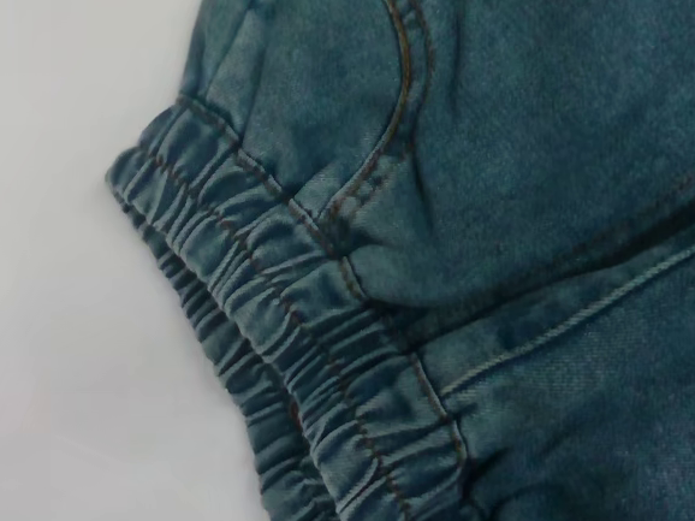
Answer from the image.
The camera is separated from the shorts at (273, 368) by 23.3 cm.
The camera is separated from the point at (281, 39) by 23.8 cm.
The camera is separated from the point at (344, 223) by 23.2 cm.
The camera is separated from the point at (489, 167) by 22.9 cm.
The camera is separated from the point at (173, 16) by 25.2 cm.
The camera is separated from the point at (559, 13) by 22.9 cm.
